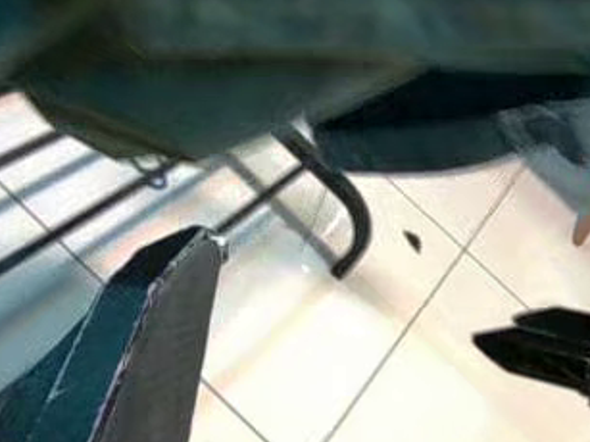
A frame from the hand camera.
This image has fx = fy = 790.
- camera-to-spot at pixel (122, 283) distance: 0.093 m
- the spot at pixel (70, 368) camera distance: 0.080 m
- the spot at pixel (122, 379) range from camera: 0.080 m
- the spot at pixel (122, 283) to the spot at pixel (177, 268) straight line: 0.007 m
- estimated depth of the spot at pixel (177, 268): 0.097 m
